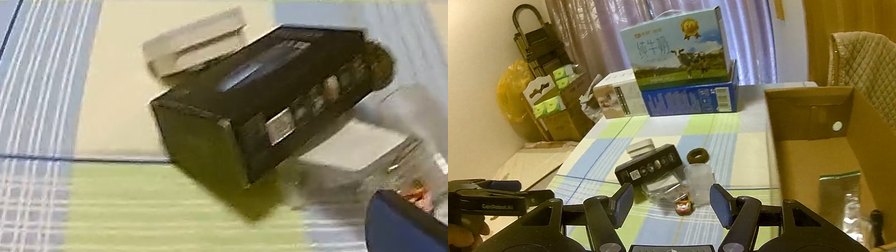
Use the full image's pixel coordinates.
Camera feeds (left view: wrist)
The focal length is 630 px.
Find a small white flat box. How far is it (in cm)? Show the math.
Location: (197, 43)
Opposite edges: (146, 68), (245, 19)
Span in the image = √((245 − 146)² + (68 − 19)²) = 110 px
Actual span ≈ 8.0 cm
Distance = focal length × actual span ÷ span in the image = 630 × 8.0 ÷ 110 = 45.8 cm
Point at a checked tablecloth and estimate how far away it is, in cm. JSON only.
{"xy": [29, 51], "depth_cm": 48.4}
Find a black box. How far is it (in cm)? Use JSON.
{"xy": [264, 102], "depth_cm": 35.0}
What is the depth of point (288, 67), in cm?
37.6
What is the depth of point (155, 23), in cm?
51.5
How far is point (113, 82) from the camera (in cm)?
46.3
